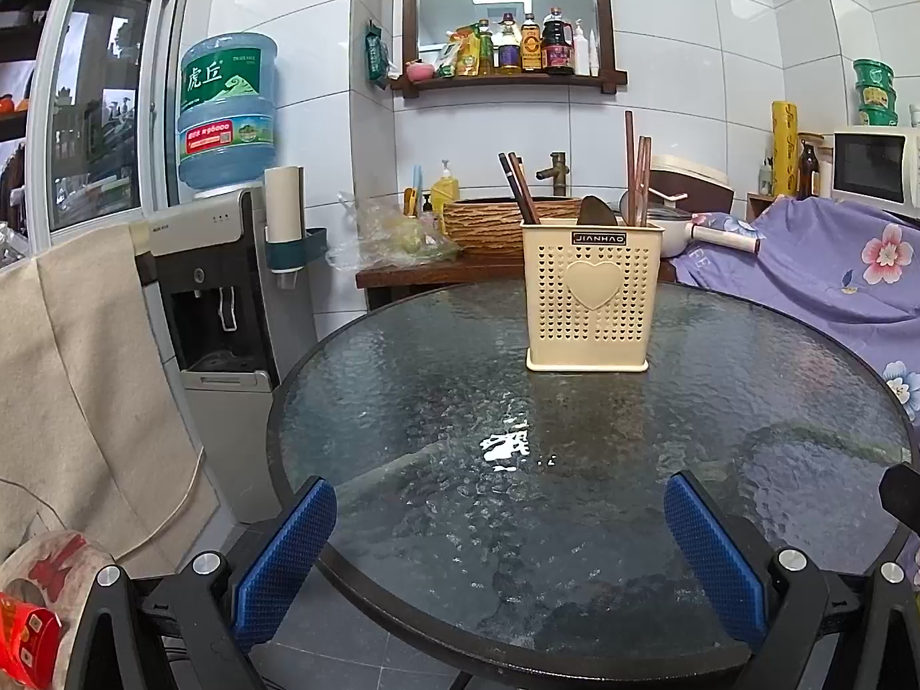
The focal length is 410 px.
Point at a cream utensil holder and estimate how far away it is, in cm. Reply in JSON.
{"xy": [593, 297], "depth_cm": 39.7}
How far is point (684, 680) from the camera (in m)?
0.131
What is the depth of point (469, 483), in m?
0.288
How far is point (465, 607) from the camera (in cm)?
19.1
